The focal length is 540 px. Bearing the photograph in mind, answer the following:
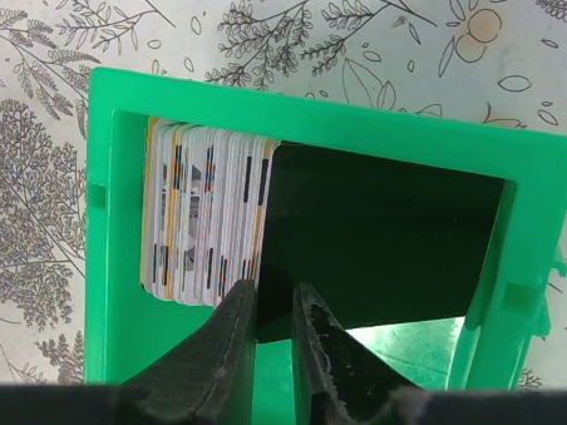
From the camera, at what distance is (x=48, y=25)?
9.42 inches

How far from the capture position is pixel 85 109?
24.1 cm

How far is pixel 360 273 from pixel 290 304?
0.075 ft

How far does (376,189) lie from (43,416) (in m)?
0.125

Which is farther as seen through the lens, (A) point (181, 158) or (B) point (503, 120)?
(B) point (503, 120)

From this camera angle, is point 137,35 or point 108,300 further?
point 137,35

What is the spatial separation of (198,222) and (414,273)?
6.7 centimetres

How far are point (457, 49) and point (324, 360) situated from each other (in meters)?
0.133

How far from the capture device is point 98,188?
0.151 metres

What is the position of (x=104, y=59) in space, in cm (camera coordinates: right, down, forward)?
(-7.7, -6.5, 23.2)

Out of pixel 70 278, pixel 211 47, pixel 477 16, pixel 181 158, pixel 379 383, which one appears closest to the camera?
pixel 379 383

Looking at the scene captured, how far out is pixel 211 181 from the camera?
14.7 centimetres

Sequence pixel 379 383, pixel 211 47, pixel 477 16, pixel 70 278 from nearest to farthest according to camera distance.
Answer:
pixel 379 383 < pixel 477 16 < pixel 211 47 < pixel 70 278

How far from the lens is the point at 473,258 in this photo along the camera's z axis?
17.5 centimetres

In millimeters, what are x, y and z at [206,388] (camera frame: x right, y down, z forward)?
(-11, 25, 75)

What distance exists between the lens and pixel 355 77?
0.644ft

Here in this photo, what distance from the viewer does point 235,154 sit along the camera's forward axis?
0.468ft

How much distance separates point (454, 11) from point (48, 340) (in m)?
0.245

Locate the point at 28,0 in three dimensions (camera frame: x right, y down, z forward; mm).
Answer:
(-114, -94, 240)

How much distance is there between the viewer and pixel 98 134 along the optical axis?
147 millimetres

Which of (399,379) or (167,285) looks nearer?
(399,379)

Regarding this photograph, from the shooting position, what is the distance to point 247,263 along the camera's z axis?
0.486ft

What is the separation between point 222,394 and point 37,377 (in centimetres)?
25.8
